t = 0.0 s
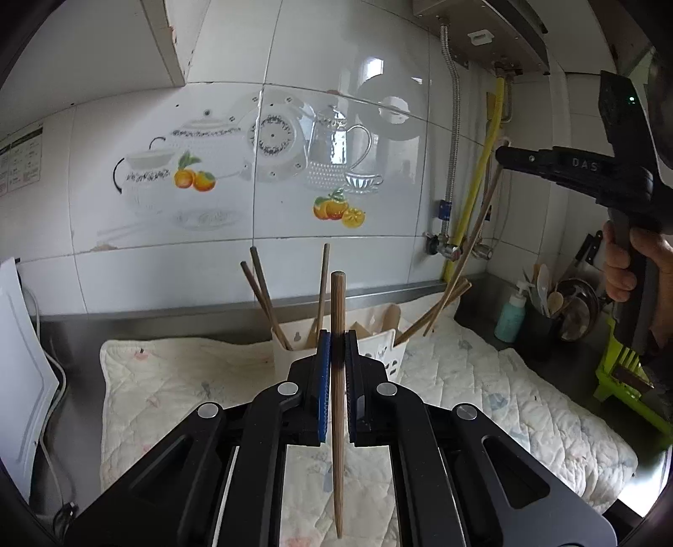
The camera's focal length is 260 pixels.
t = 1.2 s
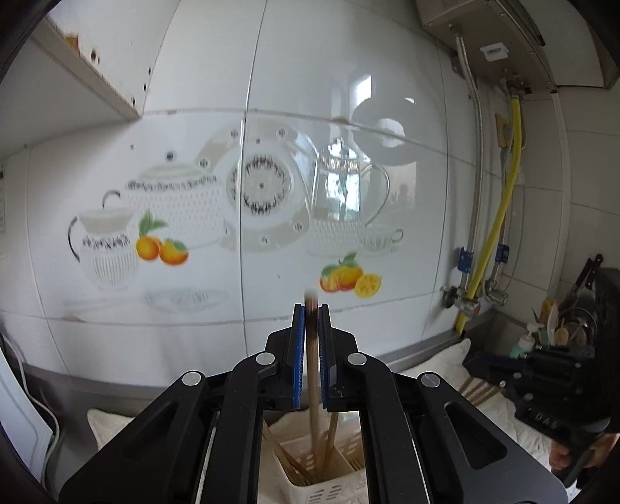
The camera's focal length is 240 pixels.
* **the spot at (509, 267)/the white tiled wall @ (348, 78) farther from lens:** the spot at (509, 267)
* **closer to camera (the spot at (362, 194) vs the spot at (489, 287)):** the spot at (362, 194)
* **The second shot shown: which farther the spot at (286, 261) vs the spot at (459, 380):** the spot at (459, 380)
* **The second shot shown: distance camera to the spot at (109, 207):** 7.5 inches
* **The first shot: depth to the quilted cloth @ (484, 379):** 16.4 inches
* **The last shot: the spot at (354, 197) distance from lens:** 11.7 inches
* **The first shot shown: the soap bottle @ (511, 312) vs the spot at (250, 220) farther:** the soap bottle @ (511, 312)
